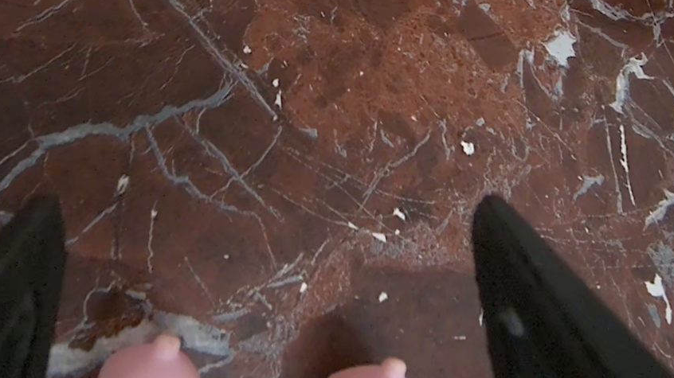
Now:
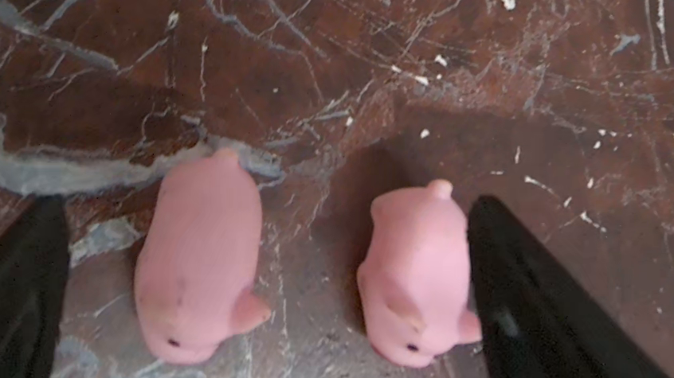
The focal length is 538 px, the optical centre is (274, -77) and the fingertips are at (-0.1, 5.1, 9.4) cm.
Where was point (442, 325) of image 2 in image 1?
out of view
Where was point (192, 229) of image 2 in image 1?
out of view
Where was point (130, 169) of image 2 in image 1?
[68, 355]
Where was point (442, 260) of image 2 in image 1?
out of view
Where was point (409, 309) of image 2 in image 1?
out of view
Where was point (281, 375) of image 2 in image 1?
out of view
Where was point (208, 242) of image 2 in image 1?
out of view
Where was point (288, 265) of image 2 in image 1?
out of view
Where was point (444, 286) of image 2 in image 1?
out of view
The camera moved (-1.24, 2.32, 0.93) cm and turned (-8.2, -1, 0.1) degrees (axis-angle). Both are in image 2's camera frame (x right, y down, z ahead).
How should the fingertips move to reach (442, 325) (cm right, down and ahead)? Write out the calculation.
Match in image 1: out of view, so can't triangulate
Depth by eye ≈ 15.2 cm
Right of the camera ≈ 4.8 cm
Down from the camera ≈ 10.7 cm
From the fingertips = (right, down, depth) - fingertips = (4.8, 10.7, 15.2) - (-0.1, 5.1, 9.4) = (4.9, 5.6, 5.8) cm
Between the fingers? no
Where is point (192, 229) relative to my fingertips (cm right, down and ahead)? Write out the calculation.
Match in image 1: out of view, so can't triangulate
Depth by eye ≈ 13.5 cm
Right of the camera ≈ -2.1 cm
Down from the camera ≈ 7.2 cm
From the fingertips = (right, down, depth) - fingertips = (-2.1, 7.2, 13.5) - (-0.1, 5.1, 9.4) = (-2.0, 2.1, 4.1) cm
Between the fingers? no
